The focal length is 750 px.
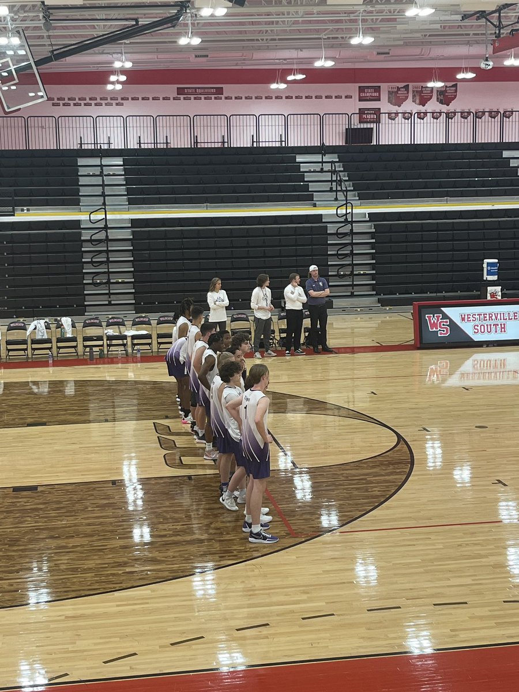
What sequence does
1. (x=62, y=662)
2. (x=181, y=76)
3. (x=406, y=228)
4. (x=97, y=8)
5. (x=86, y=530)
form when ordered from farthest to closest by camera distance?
(x=181, y=76)
(x=406, y=228)
(x=97, y=8)
(x=86, y=530)
(x=62, y=662)

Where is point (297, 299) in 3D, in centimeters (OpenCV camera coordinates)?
(65, -81, 1290)

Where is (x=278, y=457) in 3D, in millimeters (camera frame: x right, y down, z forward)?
(194, 1155, 7762)

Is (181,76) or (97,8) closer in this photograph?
(97,8)

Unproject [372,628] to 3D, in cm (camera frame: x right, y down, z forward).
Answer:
(66, 164, 436)

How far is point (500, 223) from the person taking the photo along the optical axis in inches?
816

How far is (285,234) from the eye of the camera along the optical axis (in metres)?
19.9

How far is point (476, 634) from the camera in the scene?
4262 millimetres

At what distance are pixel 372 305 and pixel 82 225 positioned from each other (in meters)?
7.82

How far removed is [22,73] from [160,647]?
44.7 feet

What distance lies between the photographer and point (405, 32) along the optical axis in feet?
70.0

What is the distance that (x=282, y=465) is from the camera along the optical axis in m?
7.52

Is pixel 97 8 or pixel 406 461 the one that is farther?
pixel 97 8

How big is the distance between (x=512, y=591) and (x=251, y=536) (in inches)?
74.6

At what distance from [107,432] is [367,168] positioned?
1480 centimetres

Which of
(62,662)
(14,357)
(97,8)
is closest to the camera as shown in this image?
(62,662)

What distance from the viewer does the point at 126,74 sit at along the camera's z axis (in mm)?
24156

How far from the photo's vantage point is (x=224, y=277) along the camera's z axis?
19172mm

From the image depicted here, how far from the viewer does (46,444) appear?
847cm

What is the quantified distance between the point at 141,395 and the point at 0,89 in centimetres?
791

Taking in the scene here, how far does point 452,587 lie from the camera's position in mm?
4848

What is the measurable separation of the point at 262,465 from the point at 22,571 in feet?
6.03

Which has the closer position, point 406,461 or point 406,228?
point 406,461
